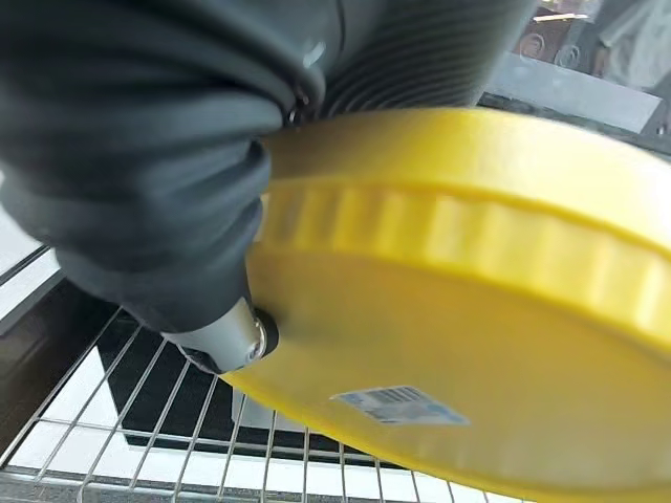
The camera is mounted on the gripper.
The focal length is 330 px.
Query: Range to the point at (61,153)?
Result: 46mm
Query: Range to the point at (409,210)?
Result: 70mm
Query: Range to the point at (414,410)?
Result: 161mm
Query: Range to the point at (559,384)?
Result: 100mm
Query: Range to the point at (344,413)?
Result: 189mm
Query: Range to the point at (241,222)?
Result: 69mm
